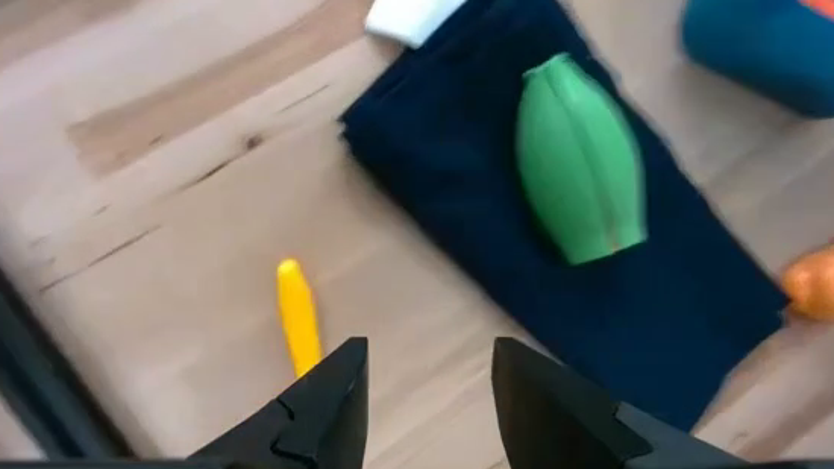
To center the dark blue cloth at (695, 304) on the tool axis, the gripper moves 147 millimetres to the right and 45 millimetres down.
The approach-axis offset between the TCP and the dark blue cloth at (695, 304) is 140 millimetres.
